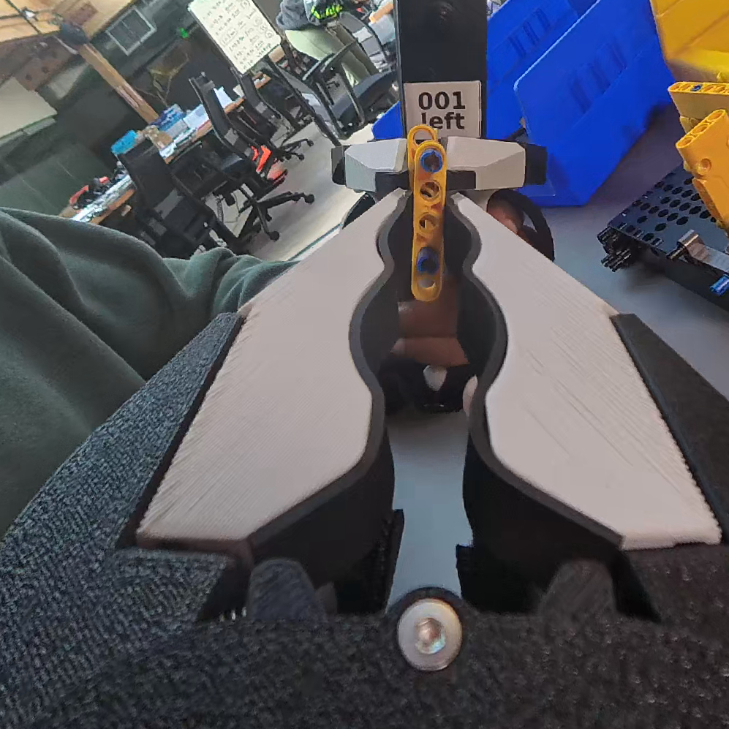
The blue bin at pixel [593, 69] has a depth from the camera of 34.4 cm.
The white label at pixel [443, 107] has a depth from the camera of 27.9 cm.
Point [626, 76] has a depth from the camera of 36.0 cm.
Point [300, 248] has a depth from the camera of 355.5 cm.
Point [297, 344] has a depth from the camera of 9.1 cm.
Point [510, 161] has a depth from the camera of 18.5 cm.
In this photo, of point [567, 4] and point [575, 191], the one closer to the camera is point [575, 191].
